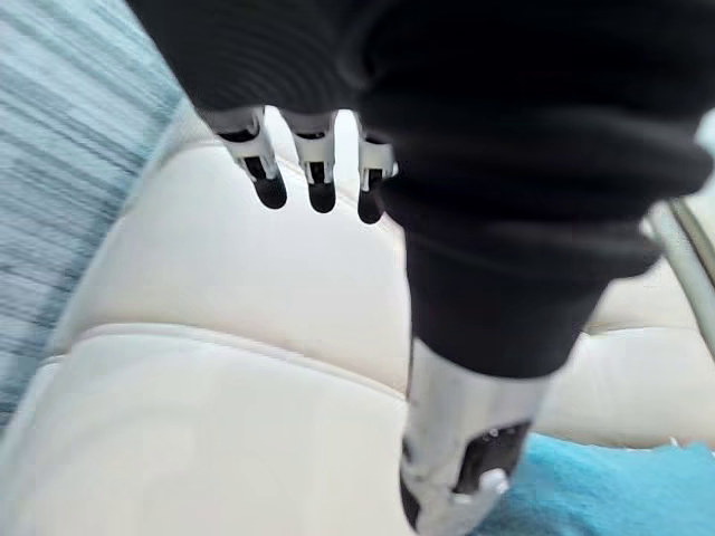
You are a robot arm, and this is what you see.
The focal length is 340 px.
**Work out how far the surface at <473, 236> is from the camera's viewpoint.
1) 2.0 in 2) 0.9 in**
1) 2.0 in

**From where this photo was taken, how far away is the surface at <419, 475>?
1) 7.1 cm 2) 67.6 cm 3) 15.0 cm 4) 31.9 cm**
1) 7.1 cm

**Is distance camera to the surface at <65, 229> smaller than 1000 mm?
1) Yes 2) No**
1) Yes

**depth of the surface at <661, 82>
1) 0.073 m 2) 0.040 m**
2) 0.040 m

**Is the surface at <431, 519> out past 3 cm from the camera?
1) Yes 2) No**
1) Yes

